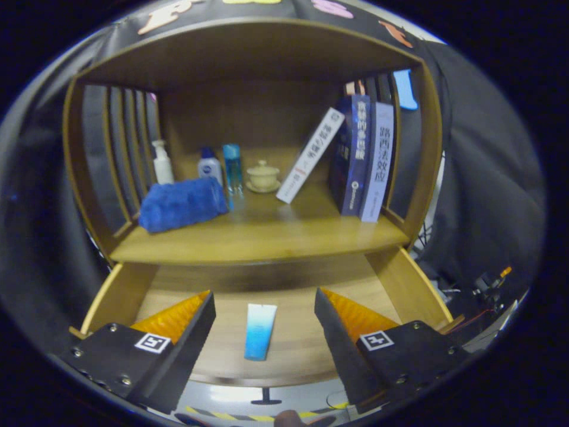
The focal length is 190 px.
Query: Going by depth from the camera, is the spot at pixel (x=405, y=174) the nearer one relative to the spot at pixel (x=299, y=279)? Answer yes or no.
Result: no
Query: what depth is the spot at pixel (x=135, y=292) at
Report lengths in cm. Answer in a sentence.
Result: The spot at pixel (x=135, y=292) sits 24.7 centimeters from the camera.
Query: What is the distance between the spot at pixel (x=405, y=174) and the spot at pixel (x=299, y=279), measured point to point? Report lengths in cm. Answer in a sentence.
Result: The vector from the spot at pixel (x=405, y=174) to the spot at pixel (x=299, y=279) has a length of 65.2 centimeters.
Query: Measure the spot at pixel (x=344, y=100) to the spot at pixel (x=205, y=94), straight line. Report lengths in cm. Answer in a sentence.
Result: The actual distance between the spot at pixel (x=344, y=100) and the spot at pixel (x=205, y=94) is close to 35.0 centimeters.
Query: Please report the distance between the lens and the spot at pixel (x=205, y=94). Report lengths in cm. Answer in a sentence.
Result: The camera is separated from the spot at pixel (x=205, y=94) by 39.1 centimeters.
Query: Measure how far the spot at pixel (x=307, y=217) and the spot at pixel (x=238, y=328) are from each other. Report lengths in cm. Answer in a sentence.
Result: The direct distance between the spot at pixel (x=307, y=217) and the spot at pixel (x=238, y=328) works out to 25.9 centimeters.
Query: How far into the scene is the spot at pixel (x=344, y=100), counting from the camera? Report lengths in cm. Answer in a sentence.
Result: Looking through the camera, the spot at pixel (x=344, y=100) is about 30.4 centimeters away.
